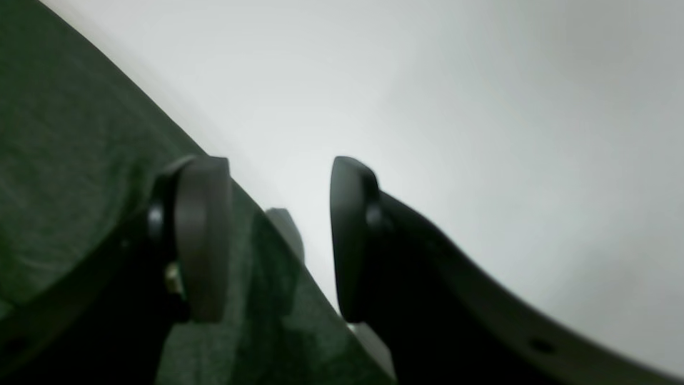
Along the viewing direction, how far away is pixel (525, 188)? 19.4 centimetres
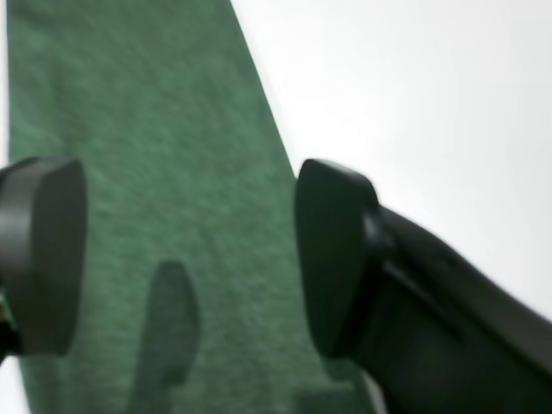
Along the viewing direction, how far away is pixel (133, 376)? 19.0 centimetres
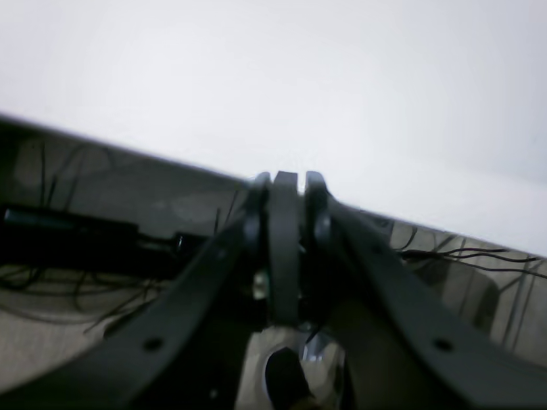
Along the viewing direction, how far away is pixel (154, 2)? 15.4 centimetres
